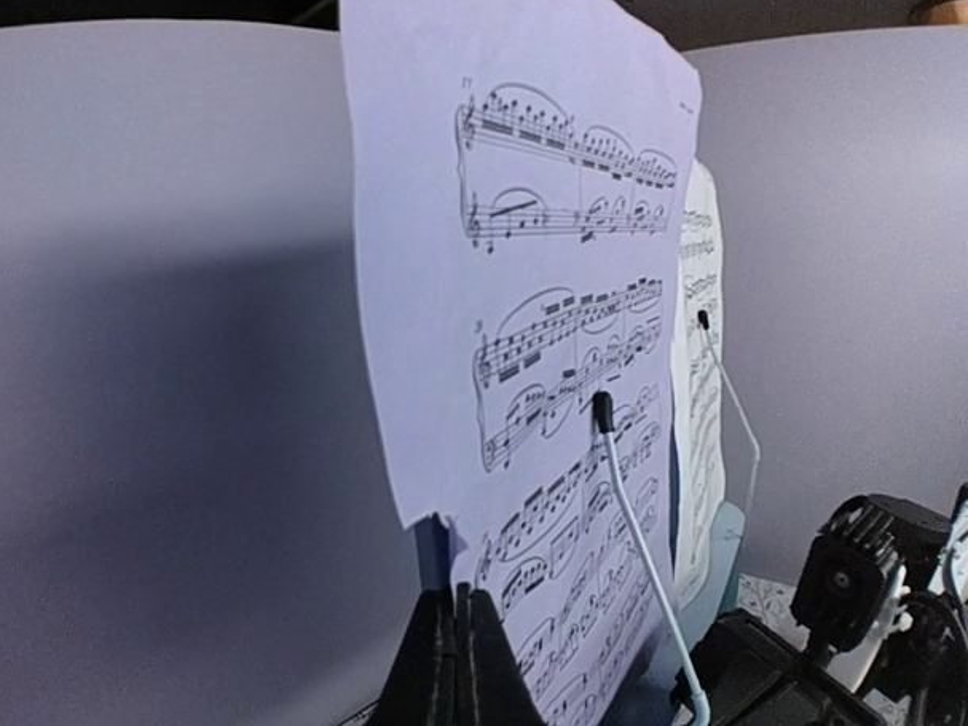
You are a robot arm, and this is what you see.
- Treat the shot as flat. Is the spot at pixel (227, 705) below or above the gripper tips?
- Below.
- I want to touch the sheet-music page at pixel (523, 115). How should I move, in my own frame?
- Right 15 millimeters, up 82 millimeters, forward 58 millimeters.
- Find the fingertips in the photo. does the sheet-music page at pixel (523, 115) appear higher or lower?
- Higher.
